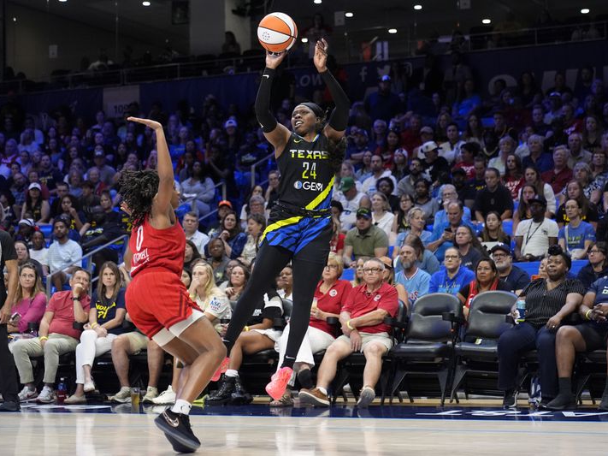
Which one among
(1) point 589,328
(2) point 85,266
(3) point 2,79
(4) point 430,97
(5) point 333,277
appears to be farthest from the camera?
(3) point 2,79

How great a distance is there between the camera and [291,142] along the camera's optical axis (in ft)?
18.4

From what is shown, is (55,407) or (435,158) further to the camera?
(435,158)

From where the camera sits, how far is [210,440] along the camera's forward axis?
5.15 m

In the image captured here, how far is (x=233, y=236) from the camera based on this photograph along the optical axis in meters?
11.6

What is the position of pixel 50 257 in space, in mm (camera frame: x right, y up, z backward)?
(-3567, -410, -12480)

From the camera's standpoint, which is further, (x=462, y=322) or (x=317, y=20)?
(x=317, y=20)

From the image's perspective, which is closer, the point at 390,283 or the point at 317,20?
the point at 390,283

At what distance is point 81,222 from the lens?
46.7 ft

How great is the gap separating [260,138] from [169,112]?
9.59 ft

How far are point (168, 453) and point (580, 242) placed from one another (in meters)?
6.53

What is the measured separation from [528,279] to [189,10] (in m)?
13.0

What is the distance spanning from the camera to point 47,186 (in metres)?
16.2

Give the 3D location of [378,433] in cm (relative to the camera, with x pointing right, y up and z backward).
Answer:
(45, -124, -538)

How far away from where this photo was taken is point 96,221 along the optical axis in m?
13.6

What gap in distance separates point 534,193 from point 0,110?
13.0 metres

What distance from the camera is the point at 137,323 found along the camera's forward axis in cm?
492

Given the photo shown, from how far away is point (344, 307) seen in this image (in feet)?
28.6

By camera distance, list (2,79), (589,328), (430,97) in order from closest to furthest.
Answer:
(589,328)
(430,97)
(2,79)

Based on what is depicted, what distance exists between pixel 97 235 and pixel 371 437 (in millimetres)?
8881

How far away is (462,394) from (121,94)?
11.7 metres

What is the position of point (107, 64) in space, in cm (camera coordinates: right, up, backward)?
(-441, 366, -1986)

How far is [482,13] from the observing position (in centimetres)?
1599
